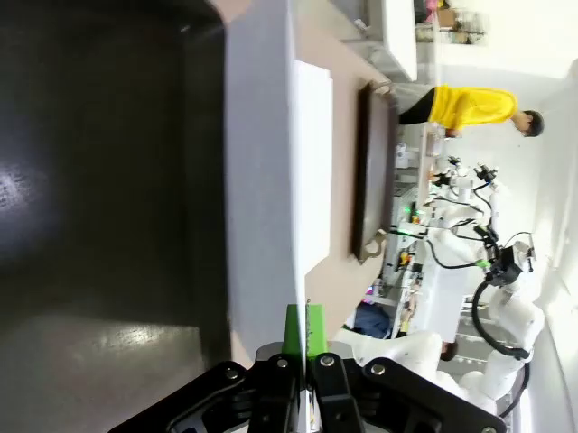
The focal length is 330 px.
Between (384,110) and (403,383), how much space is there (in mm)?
817

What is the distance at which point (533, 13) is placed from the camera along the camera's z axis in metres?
2.78

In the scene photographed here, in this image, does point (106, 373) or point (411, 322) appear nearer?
point (106, 373)

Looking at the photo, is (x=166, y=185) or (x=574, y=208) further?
(x=574, y=208)

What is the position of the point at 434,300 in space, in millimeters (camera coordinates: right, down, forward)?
(1144, 569, 2422)

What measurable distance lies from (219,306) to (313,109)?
30.2 cm

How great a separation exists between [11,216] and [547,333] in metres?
4.54

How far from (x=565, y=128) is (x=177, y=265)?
15.968 feet

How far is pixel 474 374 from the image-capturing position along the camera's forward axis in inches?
39.00

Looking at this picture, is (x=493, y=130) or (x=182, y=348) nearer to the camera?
(x=182, y=348)

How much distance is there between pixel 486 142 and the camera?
455.3 cm

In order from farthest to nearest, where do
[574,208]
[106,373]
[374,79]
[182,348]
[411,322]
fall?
1. [574,208]
2. [411,322]
3. [374,79]
4. [182,348]
5. [106,373]

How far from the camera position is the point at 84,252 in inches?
6.97

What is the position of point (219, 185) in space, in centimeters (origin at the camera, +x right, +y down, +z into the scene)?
(-6.0, -3.6, 25.5)

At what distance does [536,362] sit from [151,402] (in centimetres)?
453.5

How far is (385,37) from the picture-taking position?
0.87 m

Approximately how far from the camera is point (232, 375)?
9.2 centimetres

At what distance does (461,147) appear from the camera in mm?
4773

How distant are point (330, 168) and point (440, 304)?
2.30 m

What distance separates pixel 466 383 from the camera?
0.98 meters

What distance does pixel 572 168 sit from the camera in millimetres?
2926

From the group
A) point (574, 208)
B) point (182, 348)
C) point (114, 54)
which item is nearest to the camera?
point (114, 54)

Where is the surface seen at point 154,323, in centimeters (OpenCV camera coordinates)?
(-11.1, 7.5, 23.9)
